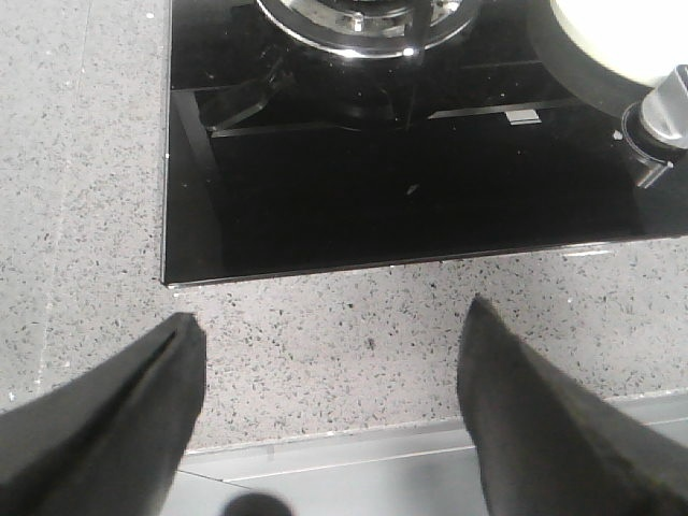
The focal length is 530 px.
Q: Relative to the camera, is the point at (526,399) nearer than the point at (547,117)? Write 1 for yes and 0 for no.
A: 1
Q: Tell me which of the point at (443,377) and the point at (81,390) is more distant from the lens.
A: Probably the point at (443,377).
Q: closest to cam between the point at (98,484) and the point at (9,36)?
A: Closer: the point at (98,484)
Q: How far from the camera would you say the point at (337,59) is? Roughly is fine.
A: 368 millimetres from the camera.
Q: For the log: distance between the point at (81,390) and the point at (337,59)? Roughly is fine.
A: It comes to 325 millimetres.
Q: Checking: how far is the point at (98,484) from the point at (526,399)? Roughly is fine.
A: Roughly 67 millimetres in a straight line.
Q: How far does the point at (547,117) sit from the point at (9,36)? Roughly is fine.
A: My estimate is 377 millimetres.
